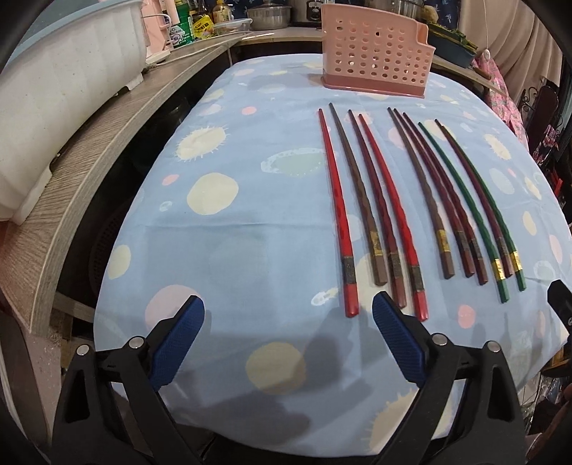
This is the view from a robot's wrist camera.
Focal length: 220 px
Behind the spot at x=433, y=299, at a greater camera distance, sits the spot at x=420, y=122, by 11 centimeters.
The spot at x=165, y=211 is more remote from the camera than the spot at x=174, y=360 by 10 centimeters.
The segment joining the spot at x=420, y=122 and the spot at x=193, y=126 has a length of 31 centimeters.
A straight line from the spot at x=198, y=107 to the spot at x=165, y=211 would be 21 centimeters long.
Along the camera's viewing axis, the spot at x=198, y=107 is 28 centimeters out.
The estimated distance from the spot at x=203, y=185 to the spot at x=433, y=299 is 21 centimeters.
